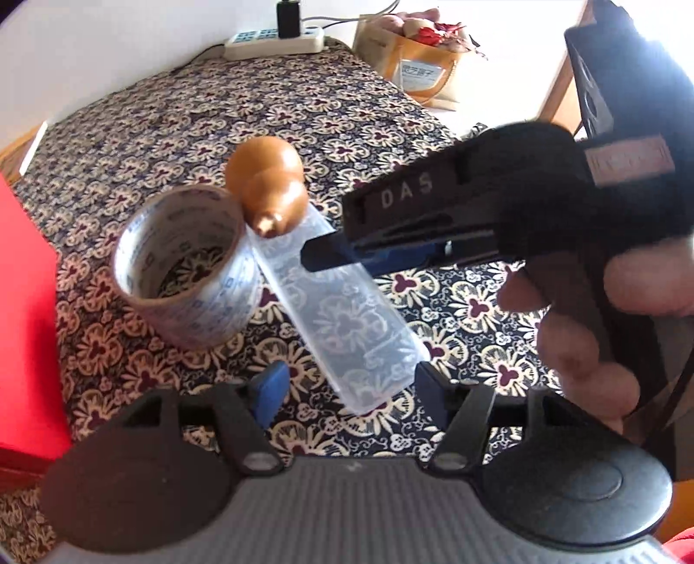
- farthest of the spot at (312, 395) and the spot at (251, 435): the spot at (312, 395)
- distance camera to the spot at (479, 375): 18.6cm
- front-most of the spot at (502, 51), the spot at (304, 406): the spot at (304, 406)
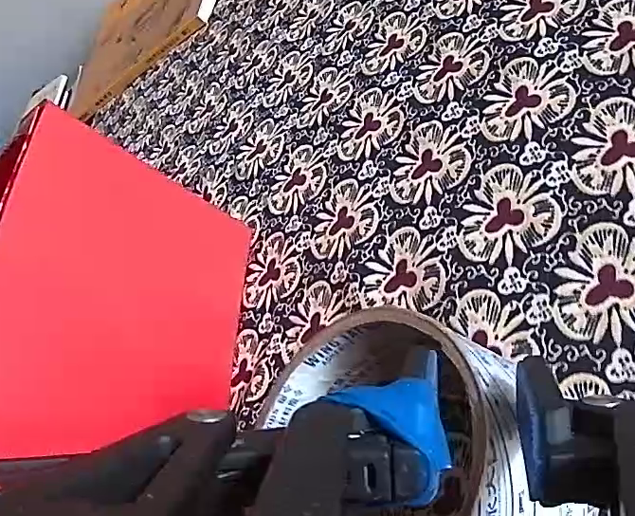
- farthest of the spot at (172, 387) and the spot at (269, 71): the spot at (269, 71)
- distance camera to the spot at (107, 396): 27.8cm
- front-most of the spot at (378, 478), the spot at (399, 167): the spot at (378, 478)
